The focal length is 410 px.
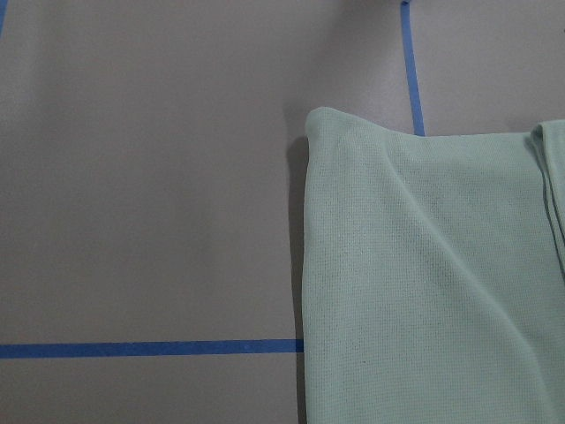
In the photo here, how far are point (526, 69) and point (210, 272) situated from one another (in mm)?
383

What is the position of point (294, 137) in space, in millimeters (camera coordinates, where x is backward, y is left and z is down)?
(-377, -11, -71)

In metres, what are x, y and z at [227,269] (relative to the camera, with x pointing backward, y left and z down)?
(-0.336, 0.045, 0.045)

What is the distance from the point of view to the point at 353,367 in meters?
0.320

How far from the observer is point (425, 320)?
1.107 ft

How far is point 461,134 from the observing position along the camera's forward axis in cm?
39.8

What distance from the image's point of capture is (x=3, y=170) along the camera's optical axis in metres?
0.341

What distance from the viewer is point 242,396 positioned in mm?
309

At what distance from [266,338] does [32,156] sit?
24.8cm

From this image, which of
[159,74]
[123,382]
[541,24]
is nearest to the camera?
[123,382]

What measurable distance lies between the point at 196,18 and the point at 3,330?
32.1cm

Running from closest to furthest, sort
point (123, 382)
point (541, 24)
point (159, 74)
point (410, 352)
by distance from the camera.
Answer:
point (123, 382) < point (410, 352) < point (159, 74) < point (541, 24)

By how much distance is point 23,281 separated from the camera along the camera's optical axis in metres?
0.317

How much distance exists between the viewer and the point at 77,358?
0.305 m

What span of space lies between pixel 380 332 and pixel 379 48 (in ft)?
0.913

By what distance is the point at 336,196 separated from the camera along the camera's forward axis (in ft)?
1.169

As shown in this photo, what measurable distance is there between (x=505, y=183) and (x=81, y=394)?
399mm

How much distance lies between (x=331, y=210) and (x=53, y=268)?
22.9cm

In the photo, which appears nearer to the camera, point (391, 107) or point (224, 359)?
point (224, 359)

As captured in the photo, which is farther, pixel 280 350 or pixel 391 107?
pixel 391 107

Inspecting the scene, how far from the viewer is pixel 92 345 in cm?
30.9

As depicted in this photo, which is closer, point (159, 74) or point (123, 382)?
point (123, 382)

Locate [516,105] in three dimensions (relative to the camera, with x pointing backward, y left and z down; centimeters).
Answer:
(-41.3, -23.5, -11.0)
